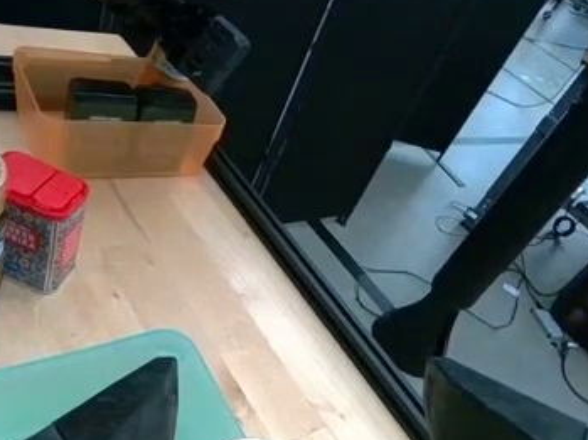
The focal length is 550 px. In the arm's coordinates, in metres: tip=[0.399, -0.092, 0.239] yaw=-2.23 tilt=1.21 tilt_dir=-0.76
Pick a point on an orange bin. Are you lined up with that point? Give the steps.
Orange bin: pixel (122, 149)
Spot straight below the gripper: below the image
Gap right in the image: about -0.083 m
Gap up in the image: about 0.393 m
Image right, in the arm's axes = (cos(yaw), sin(yaw)) = (cos(-2.23), sin(-2.23)) = (-0.612, -0.790)
Image up, in the arm's axes = (-sin(yaw), cos(yaw)) = (0.790, -0.612)
Move = gap right * image right + gap up * image up = -0.083 * (-0.612, -0.790) + 0.393 * (0.790, -0.612) = (0.361, -0.175) m
New position = tip + move = (0.399, -0.092) + (0.361, -0.175) = (0.760, -0.267) m
Distance to move = sqrt(0.361^2 + (-0.175)^2) = 0.401 m
Lined up (within 0.02 m)? 0.401 >= 0.02, so no
